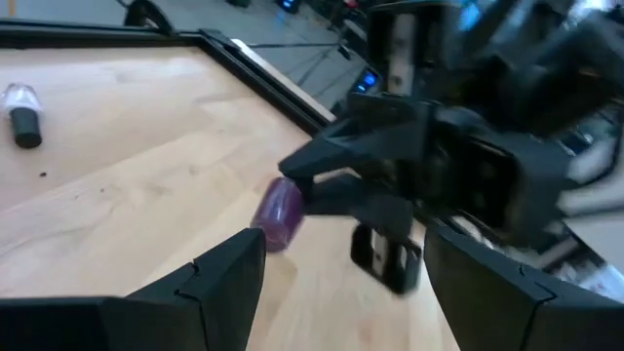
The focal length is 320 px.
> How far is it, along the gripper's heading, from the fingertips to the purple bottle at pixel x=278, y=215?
0.018 m
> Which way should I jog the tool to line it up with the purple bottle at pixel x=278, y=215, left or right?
Left
